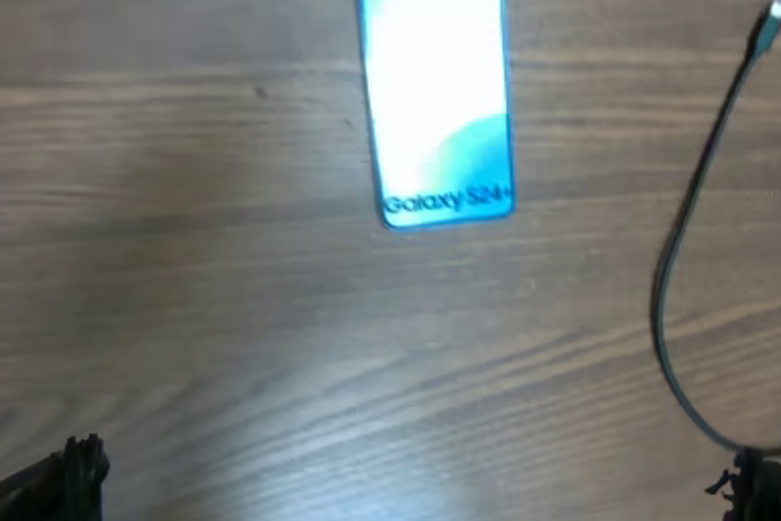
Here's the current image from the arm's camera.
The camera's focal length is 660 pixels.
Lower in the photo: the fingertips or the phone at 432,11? In the photo, the fingertips appear lower than the phone at 432,11.
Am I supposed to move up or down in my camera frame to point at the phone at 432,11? Up, in its own frame.
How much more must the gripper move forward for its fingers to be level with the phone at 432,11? Roughly 0.290 m ahead of the tips.
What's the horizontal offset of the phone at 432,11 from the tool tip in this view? About 0.005 m right.
